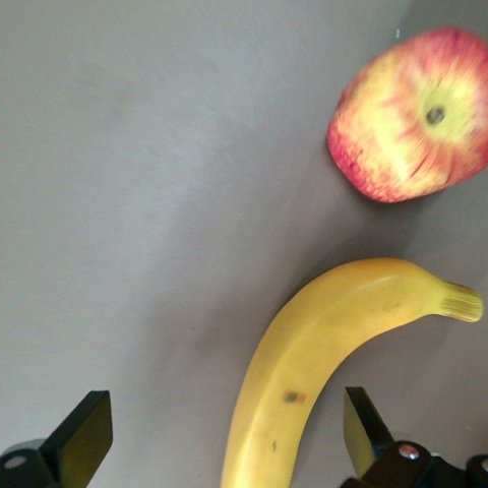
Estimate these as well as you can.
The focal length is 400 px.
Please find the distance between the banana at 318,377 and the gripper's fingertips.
~48 mm.
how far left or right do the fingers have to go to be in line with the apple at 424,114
76 mm right.
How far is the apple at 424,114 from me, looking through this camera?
~152 mm.
